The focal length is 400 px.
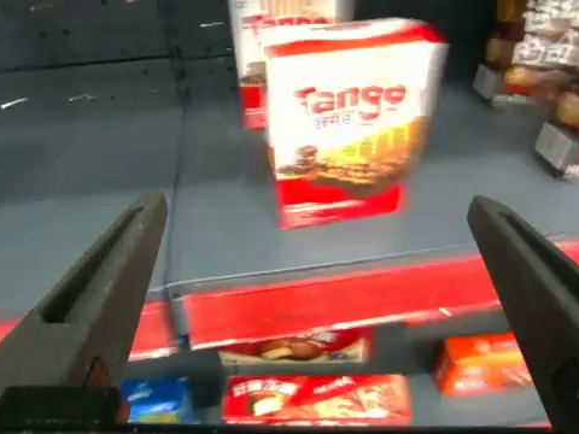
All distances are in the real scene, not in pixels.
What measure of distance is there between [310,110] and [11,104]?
0.405 m

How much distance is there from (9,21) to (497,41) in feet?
1.667

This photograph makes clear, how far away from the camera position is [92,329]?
75mm

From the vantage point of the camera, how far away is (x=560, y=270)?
90 millimetres

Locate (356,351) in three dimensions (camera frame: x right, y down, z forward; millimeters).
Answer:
(108, 218, 635)

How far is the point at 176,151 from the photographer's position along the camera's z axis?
403 millimetres

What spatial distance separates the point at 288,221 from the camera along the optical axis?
0.992 feet

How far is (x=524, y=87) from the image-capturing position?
420 mm

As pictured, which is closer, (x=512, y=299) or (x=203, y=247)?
(x=512, y=299)

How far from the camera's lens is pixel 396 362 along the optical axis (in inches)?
25.36

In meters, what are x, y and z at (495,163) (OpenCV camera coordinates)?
(0.189, -0.049, 0.360)

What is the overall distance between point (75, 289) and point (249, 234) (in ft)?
0.733

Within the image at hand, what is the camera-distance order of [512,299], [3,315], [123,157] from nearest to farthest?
1. [512,299]
2. [3,315]
3. [123,157]

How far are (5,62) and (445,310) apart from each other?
508mm

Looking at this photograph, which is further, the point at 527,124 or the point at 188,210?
the point at 527,124

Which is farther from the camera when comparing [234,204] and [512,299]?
[234,204]

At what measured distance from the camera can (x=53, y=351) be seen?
0.227 feet

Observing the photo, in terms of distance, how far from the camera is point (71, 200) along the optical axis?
350 mm

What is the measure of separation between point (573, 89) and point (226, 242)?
0.981 feet

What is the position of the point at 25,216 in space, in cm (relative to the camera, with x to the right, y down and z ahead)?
(-22.6, 0.0, 33.8)

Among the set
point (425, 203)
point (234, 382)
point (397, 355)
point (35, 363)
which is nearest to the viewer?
point (35, 363)

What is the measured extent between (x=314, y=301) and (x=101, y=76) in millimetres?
364

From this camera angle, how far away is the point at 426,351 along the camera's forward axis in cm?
65.3
